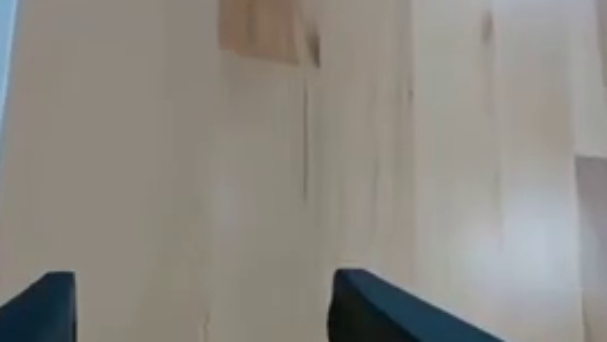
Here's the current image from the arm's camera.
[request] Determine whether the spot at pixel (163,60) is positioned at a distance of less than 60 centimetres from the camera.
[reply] yes
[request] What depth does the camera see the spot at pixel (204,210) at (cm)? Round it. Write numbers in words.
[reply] twenty-seven centimetres
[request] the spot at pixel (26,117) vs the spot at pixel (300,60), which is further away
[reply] the spot at pixel (300,60)
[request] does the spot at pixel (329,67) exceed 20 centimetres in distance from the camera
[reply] yes
